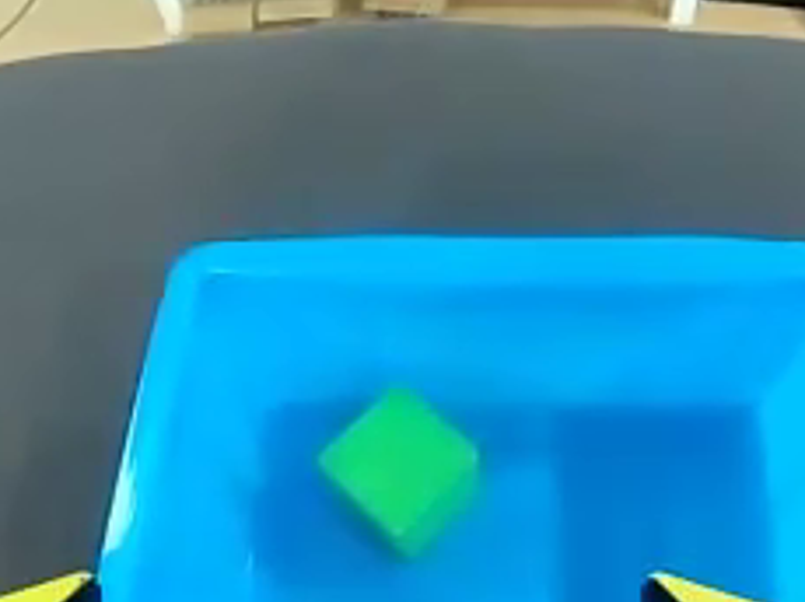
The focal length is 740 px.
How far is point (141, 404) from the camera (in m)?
0.16
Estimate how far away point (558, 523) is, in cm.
19.5
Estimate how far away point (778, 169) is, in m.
0.26
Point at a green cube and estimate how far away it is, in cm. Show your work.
Pixel: (400, 460)
Opposite edges: (362, 511), (448, 424)
Size in pixels = sqrt((448 - 362)^2 + (511 - 424)^2) = 122 px
True size ≈ 3.1 cm
Depth = focal length * true size / size in pixels = 740 * 3.1 / 122 = 18.8 cm
